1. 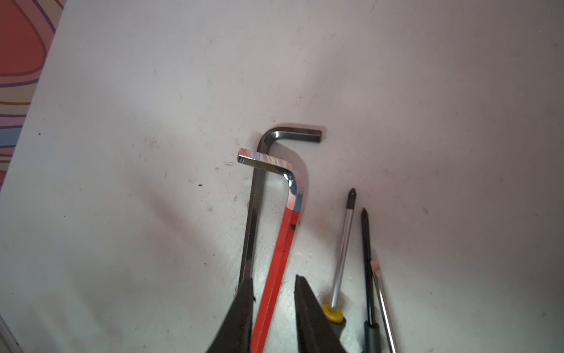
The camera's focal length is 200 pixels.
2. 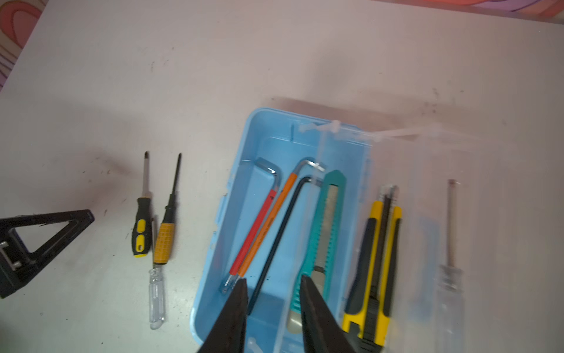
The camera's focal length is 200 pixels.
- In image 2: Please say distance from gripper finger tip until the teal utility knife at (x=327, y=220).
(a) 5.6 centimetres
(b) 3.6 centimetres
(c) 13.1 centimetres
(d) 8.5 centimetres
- c
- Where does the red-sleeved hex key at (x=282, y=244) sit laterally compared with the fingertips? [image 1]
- right 1.0 centimetres
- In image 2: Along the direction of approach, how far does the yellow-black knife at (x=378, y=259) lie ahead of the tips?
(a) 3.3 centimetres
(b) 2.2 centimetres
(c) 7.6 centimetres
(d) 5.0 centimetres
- c
